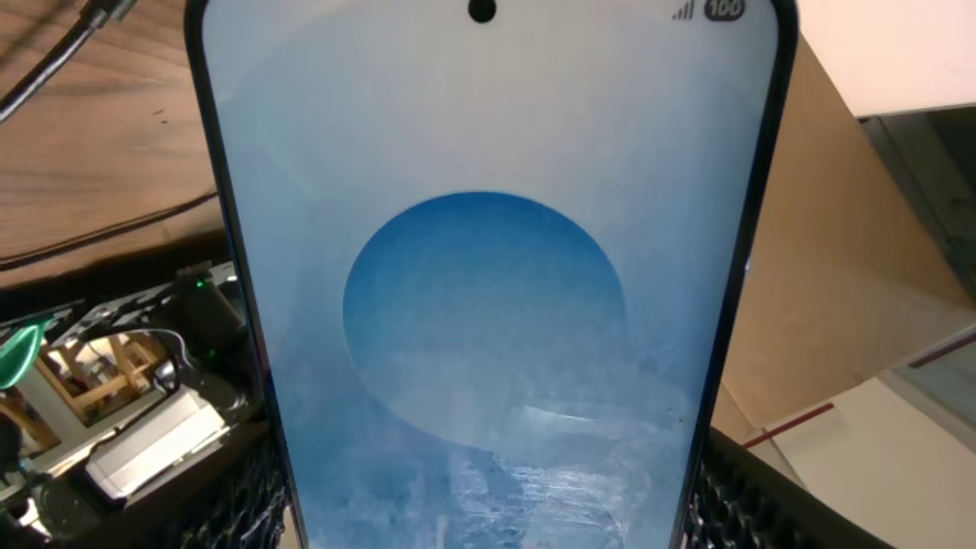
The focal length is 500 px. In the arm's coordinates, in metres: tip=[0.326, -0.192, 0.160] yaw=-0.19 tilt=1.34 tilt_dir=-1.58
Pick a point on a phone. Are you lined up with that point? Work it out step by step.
Phone: pixel (493, 157)
Going straight down, the gripper lands at: (486, 450)
Error right in the picture ≈ 0.033 m
Error up in the picture ≈ 0.017 m
Picture right, in the arm's axes = (cos(yaw), sin(yaw)) = (cos(-0.19), sin(-0.19)) = (0.982, -0.189)
Picture up, in the arm's axes = (-sin(yaw), cos(yaw)) = (0.189, 0.982)
Move = error right × picture right + error up × picture up = 0.033 × (0.982, -0.189) + 0.017 × (0.189, 0.982) = (0.036, 0.010) m
New position = tip + move = (0.326, -0.192) + (0.036, 0.010) = (0.362, -0.182) m
Distance to move = √(0.036² + 0.010²) = 0.037 m
Lined up (within 0.02 m)? 0.037 ≥ 0.02, so no
